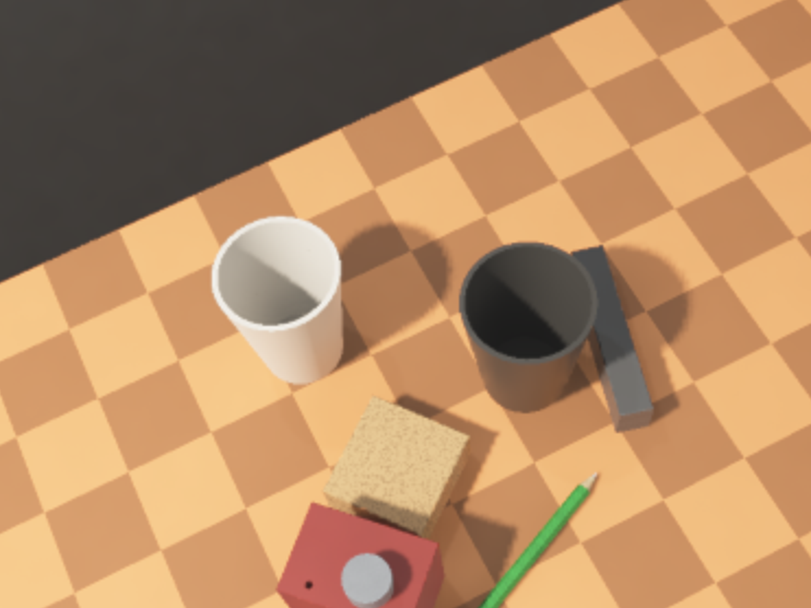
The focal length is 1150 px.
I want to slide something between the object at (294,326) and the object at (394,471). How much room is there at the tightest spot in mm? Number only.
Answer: 38
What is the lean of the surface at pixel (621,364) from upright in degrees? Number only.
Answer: 90
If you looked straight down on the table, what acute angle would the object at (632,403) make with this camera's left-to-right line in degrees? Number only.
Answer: 79
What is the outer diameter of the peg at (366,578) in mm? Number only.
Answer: 25
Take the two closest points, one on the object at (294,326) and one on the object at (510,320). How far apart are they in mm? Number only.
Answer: 66
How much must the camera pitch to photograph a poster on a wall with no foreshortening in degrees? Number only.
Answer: 62
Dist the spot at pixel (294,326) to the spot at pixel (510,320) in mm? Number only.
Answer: 142
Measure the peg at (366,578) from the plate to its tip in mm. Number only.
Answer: 15
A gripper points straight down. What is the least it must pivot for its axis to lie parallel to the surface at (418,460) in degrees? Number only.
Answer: 90
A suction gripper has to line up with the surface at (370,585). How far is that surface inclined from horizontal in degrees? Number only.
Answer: 1
